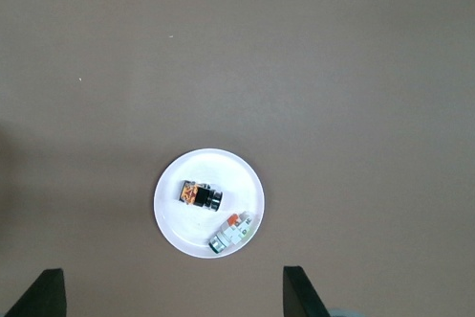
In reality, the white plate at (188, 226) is 0.185 m wide.
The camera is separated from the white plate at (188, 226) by 0.631 m.
